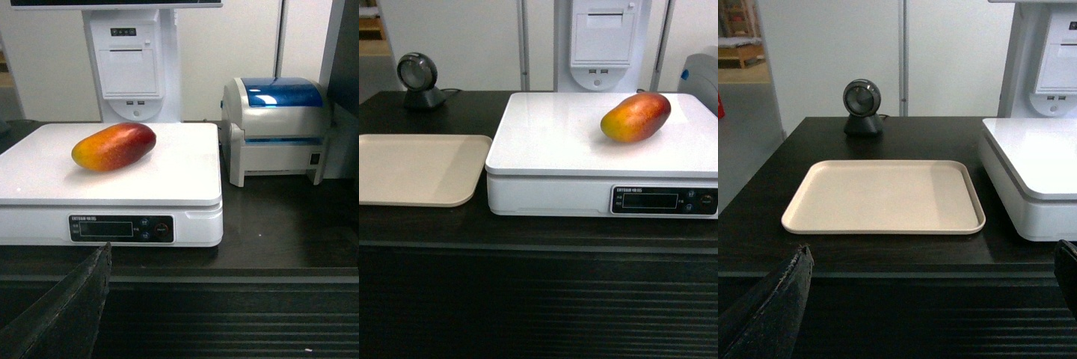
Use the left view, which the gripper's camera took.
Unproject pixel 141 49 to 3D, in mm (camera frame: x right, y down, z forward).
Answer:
(-70, -246, 587)

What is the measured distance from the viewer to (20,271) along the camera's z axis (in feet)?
1.311

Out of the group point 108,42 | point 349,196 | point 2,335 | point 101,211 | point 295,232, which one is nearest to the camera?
point 2,335

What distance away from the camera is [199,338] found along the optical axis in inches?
17.11

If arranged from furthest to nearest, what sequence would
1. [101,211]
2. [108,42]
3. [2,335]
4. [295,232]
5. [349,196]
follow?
[108,42]
[349,196]
[295,232]
[101,211]
[2,335]

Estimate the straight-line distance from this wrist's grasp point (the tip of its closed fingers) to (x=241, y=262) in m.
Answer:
0.307

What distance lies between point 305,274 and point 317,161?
22.6 cm

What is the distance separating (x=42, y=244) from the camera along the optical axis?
408 mm

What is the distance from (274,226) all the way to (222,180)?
6.21 inches

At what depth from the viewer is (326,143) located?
0.501 metres

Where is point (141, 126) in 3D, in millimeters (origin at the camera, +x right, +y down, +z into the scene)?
(-53, -76, 444)

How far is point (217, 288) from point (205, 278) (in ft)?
0.076

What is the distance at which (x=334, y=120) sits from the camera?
49.4cm

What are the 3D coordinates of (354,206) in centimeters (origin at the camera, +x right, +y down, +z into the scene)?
(29.0, 4.5, 48.0)

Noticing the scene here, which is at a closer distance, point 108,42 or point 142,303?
point 142,303

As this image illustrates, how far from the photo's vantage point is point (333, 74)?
0.475m

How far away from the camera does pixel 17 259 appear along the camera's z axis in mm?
415

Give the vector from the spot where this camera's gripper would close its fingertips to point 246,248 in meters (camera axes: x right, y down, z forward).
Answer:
(0.075, 0.070, 0.311)

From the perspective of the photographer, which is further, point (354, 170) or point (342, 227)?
point (354, 170)

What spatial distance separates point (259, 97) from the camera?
49.6 cm

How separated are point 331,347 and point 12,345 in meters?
0.481

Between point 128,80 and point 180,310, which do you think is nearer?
point 180,310

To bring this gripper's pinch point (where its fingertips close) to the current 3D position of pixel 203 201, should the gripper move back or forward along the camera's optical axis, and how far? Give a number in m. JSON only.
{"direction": "forward", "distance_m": 0.266}

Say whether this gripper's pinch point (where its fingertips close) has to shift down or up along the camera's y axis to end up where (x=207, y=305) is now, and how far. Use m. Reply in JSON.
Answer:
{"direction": "down", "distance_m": 0.147}

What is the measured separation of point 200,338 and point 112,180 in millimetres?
260

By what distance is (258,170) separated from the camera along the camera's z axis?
54.2cm

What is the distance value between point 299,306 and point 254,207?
0.164 meters
